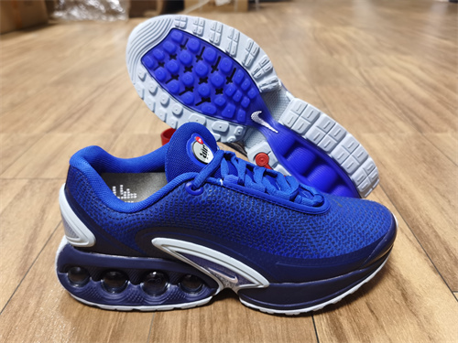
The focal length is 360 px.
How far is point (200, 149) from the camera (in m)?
0.27
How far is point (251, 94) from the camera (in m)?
0.36
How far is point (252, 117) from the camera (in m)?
0.36
